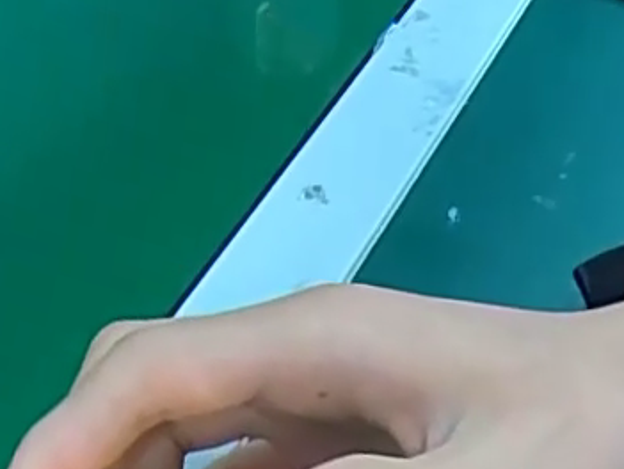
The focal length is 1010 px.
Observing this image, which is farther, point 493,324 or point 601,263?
point 601,263

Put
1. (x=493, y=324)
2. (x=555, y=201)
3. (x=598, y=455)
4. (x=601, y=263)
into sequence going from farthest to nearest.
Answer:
(x=555, y=201)
(x=601, y=263)
(x=493, y=324)
(x=598, y=455)

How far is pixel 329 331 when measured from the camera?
20.6 cm

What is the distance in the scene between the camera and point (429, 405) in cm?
20.5

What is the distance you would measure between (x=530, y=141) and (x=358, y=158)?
2.52 inches

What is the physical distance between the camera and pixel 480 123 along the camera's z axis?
362 millimetres

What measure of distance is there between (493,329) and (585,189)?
0.14 m

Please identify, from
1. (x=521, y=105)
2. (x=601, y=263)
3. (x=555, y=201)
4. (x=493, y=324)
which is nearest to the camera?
(x=493, y=324)

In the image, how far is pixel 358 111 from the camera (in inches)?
14.38

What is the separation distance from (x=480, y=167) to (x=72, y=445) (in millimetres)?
191

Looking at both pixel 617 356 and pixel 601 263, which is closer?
pixel 617 356

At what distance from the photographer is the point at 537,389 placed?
0.21 metres

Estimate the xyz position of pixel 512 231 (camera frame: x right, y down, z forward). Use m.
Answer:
(0.067, -0.001, 0.334)

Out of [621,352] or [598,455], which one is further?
[621,352]

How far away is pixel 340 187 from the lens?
1.124 ft

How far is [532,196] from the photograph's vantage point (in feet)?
1.11

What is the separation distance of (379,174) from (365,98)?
0.04 metres

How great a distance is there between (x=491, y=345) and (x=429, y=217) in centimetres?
12.4

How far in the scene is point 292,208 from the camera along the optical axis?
13.30 inches

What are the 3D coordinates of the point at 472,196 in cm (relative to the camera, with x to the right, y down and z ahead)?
(5.4, -1.3, 34.0)

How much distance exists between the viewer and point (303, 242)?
331mm

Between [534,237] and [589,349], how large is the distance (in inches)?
4.52

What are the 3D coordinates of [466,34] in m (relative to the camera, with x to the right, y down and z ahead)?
(0.060, -0.077, 0.385)
